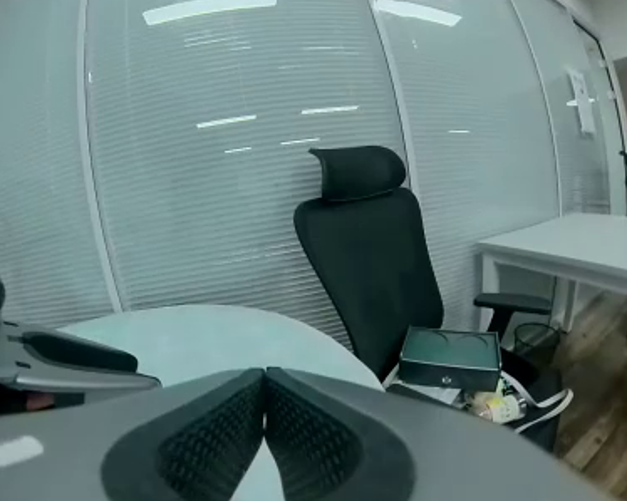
- the point at [270, 282] z-depth: 83.3 centimetres.
- closer to camera (the point at [91, 134] vs the point at [423, 51]): The point at [91, 134].
- the point at [351, 220] depth (from camera): 69.8 centimetres.
- the point at [163, 193]/the point at [314, 292] farther from lens: The point at [314, 292].
- estimated depth of the point at [431, 160]: 92.7 centimetres.
